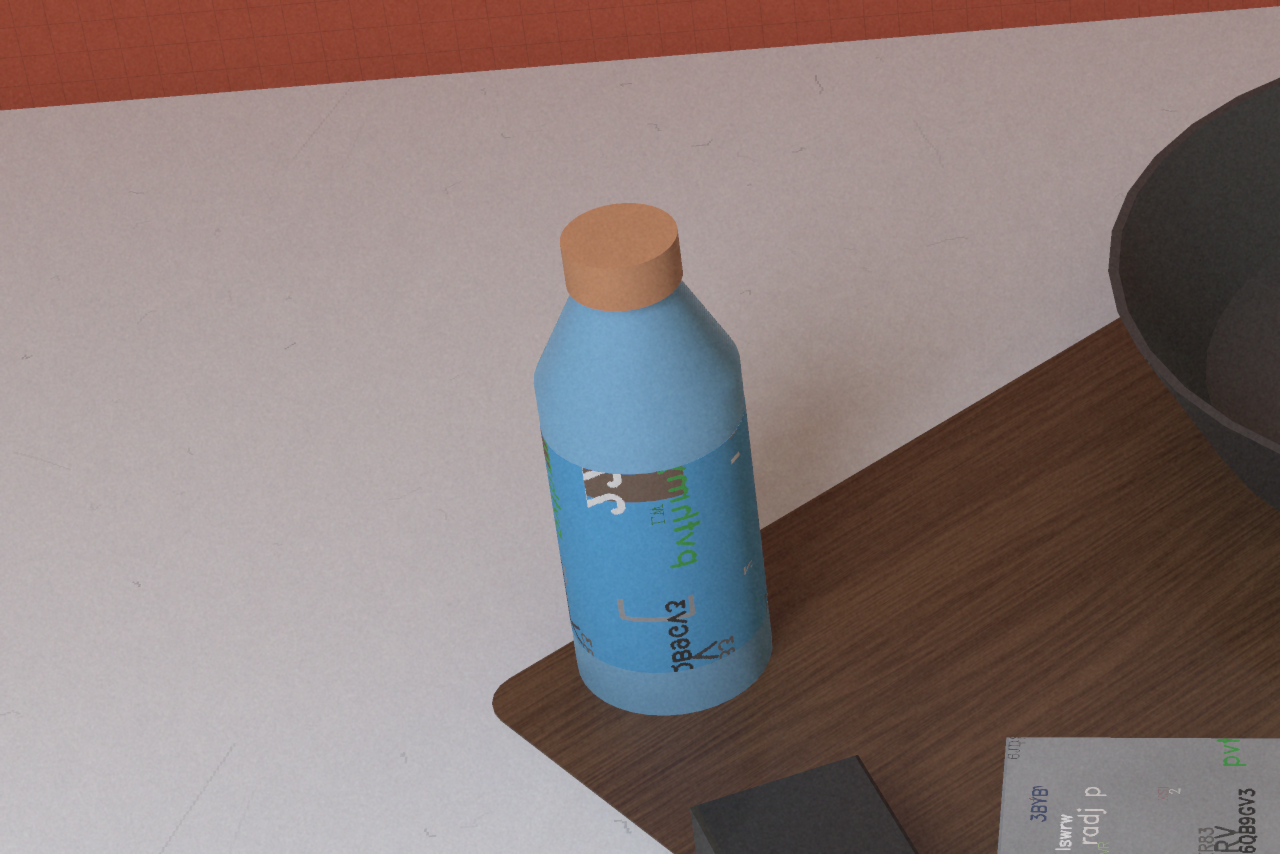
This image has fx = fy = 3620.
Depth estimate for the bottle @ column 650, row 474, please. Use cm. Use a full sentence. The camera depth at the bottle @ column 650, row 474 is 92.3 centimetres.
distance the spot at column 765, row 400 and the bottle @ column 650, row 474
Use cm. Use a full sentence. The distance separating the spot at column 765, row 400 and the bottle @ column 650, row 474 is roughly 16.6 centimetres.
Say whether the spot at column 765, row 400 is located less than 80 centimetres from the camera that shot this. No.
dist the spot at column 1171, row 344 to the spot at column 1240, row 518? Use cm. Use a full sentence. Measured in 3D, the distance from the spot at column 1171, row 344 to the spot at column 1240, row 518 is 6.2 centimetres.
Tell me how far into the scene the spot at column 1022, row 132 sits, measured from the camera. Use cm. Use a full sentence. In this image, the depth of the spot at column 1022, row 132 is roughly 119.0 centimetres.
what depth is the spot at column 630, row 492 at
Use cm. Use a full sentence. The camera sees the spot at column 630, row 492 at a depth of 92.7 centimetres.
